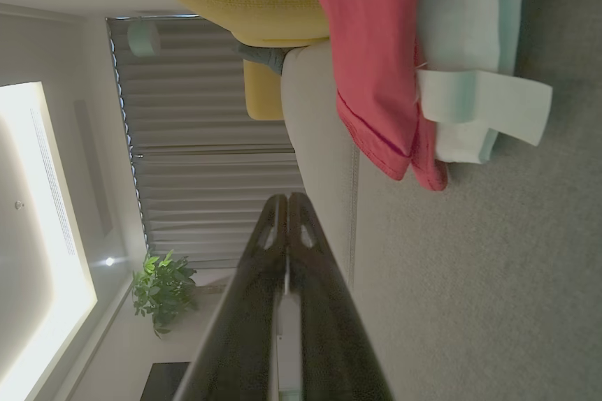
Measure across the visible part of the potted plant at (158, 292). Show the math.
Real size ≈ 73.2 cm
Opposite edges: (136, 312), (188, 267)
Size in pixels = √((188 - 136)² + (312 - 267)²) = 69 px
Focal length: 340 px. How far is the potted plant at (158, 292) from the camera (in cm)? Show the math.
Distance = focal length · real size / size in pixels = 340 · 73.2 / 69 = 360.7 cm
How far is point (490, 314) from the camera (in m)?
0.179
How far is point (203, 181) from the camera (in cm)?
414.9
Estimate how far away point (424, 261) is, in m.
0.245
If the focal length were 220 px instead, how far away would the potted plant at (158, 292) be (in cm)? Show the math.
Distance = focal length · real size / size in pixels = 220 · 73.2 / 69 = 233.4 cm
